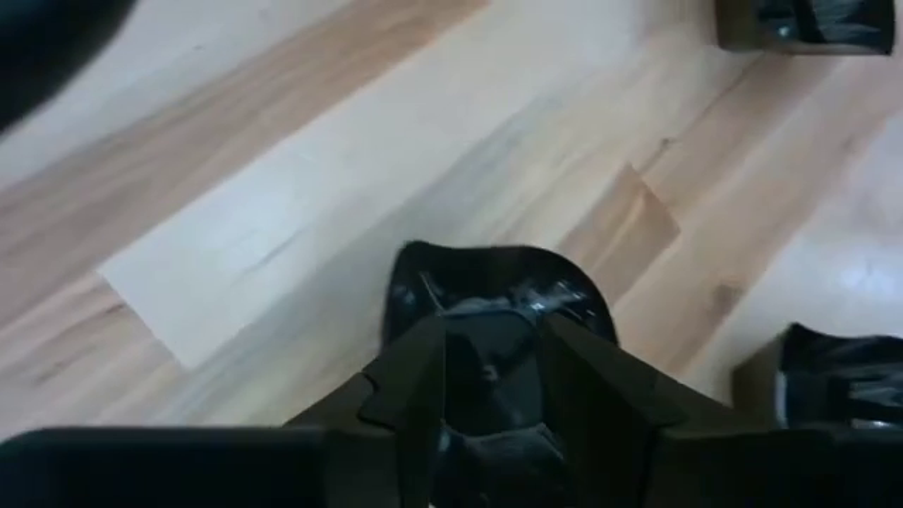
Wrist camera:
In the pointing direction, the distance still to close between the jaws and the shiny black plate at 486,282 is 0.038 m.
